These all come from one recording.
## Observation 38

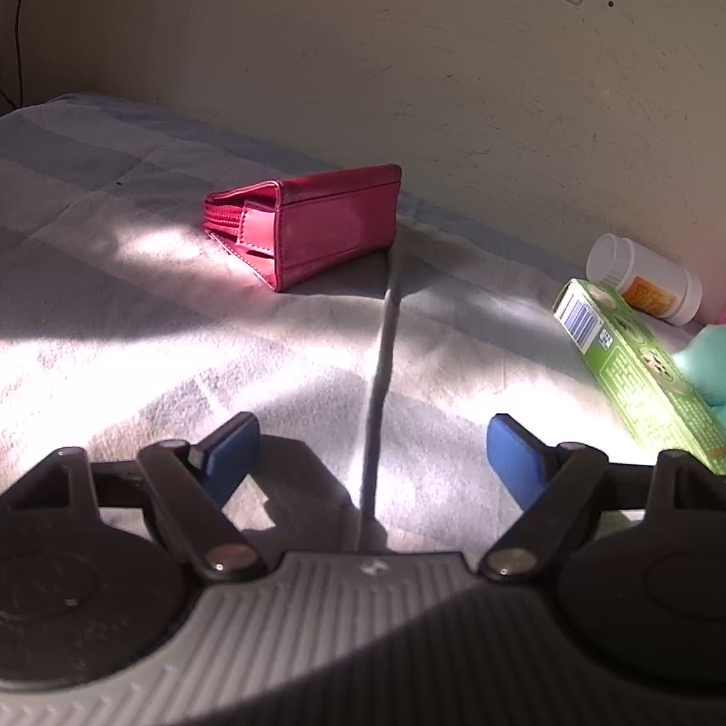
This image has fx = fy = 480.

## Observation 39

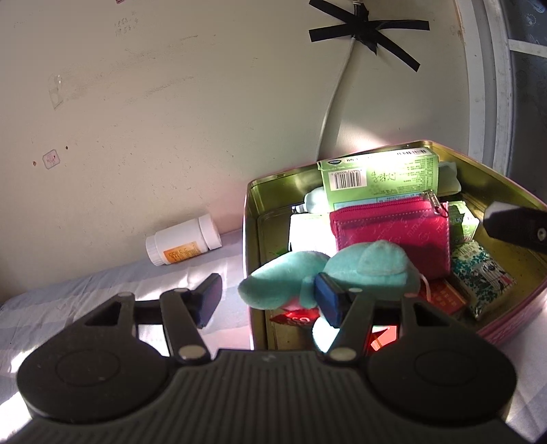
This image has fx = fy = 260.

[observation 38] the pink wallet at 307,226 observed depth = 226 millimetres
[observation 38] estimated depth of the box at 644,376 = 217 millimetres
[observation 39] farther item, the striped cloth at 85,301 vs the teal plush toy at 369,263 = the striped cloth
